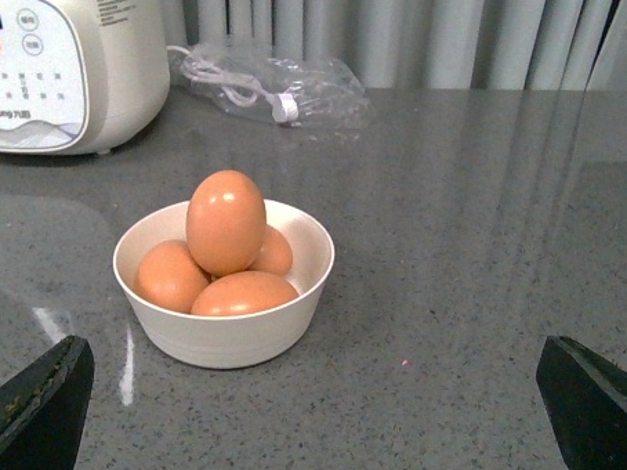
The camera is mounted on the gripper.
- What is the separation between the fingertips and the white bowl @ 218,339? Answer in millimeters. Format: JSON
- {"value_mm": 163}
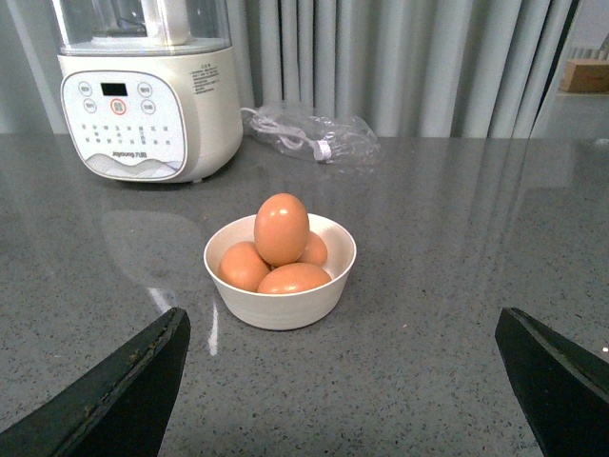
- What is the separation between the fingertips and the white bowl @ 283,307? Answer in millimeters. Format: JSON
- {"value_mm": 159}
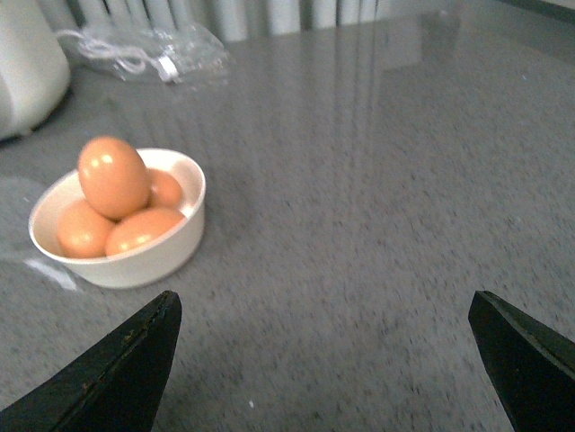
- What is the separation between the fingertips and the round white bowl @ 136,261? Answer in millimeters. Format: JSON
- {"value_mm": 153}
